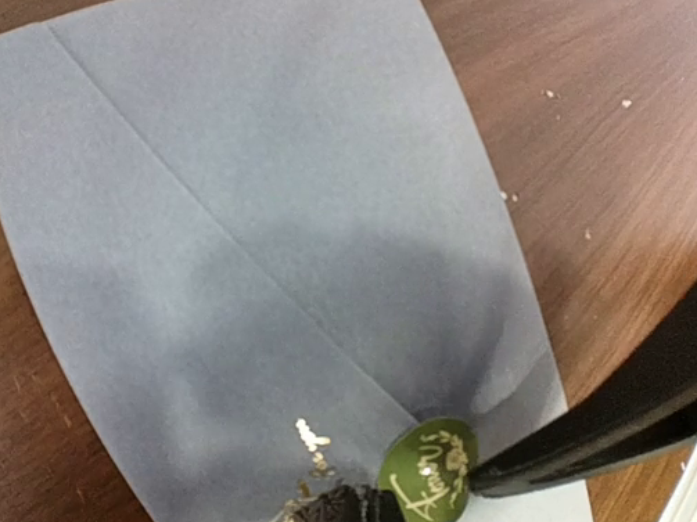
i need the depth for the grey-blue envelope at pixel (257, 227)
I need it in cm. Looks like 8.8cm.
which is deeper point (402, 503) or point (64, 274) point (402, 503)
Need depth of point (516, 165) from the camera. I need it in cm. The depth is 12.9cm.
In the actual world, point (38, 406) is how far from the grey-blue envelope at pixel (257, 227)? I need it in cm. I'd say 5.3cm.
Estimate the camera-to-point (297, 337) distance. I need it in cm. About 9.0cm.
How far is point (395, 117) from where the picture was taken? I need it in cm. 10.6cm, roughly.
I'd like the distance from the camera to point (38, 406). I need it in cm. It's 6.8cm away.
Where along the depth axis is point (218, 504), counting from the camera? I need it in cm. Maybe 8.0cm.
